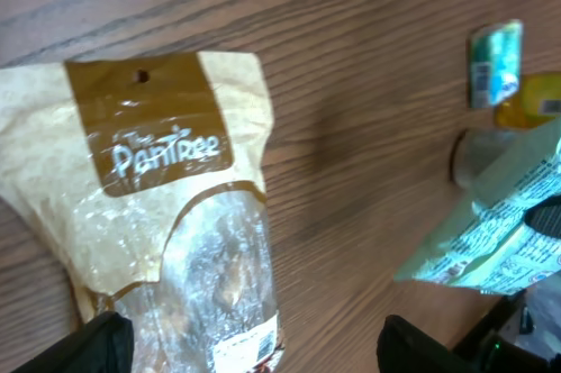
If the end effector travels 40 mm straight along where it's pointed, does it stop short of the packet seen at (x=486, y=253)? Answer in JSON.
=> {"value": true}
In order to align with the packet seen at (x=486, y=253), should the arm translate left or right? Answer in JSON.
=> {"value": "right"}
